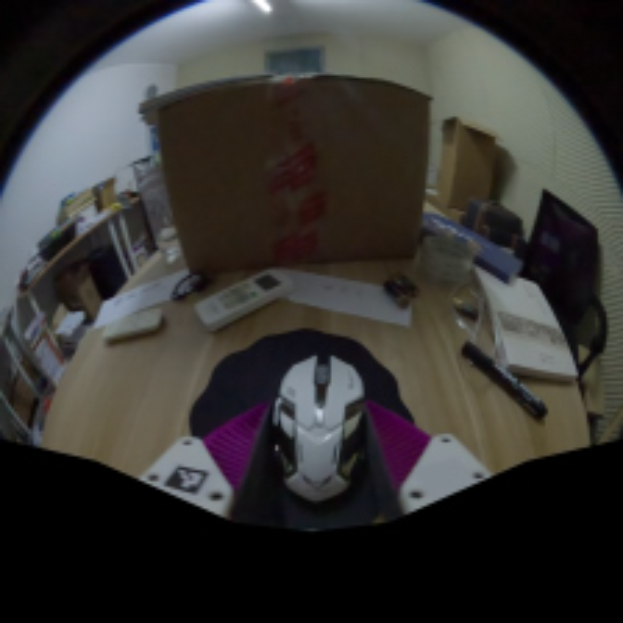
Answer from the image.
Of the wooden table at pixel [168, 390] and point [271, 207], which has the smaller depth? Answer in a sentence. In the comparison between the wooden table at pixel [168, 390] and point [271, 207], the closer to the camera is the wooden table at pixel [168, 390].
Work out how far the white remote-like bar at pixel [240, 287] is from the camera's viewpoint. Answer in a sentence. The white remote-like bar at pixel [240, 287] appears at a camera distance of 13.2 inches.
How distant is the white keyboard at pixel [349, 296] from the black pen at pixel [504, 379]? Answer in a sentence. The black pen at pixel [504, 379] and the white keyboard at pixel [349, 296] are 9.2 inches apart.
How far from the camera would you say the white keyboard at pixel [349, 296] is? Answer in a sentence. As far as I can tell, the white keyboard at pixel [349, 296] is 13.2 inches from the camera.
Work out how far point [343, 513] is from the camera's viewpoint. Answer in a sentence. The image puts point [343, 513] at a depth of 5.2 inches.
